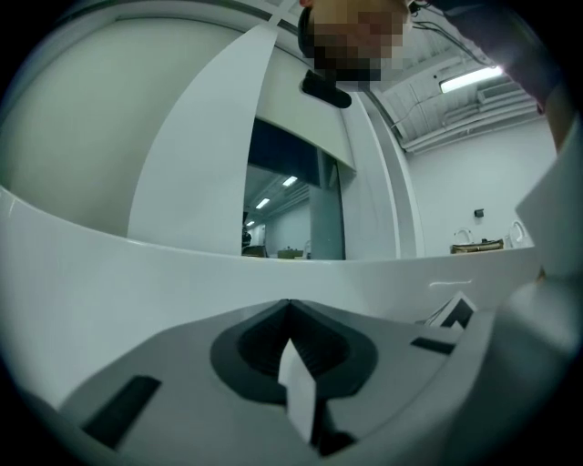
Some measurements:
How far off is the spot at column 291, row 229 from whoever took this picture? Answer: 4616 millimetres
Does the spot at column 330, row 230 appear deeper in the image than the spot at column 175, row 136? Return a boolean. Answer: true
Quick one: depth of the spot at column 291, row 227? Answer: 4591 millimetres
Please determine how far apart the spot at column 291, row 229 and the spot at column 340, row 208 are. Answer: 3634 millimetres
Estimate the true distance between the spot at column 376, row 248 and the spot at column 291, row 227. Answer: 3849 millimetres
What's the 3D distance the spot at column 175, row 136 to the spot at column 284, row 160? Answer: 845 millimetres
